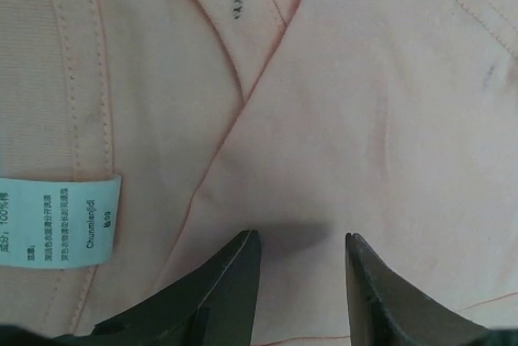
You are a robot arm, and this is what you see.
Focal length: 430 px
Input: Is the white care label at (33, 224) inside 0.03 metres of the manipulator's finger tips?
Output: no
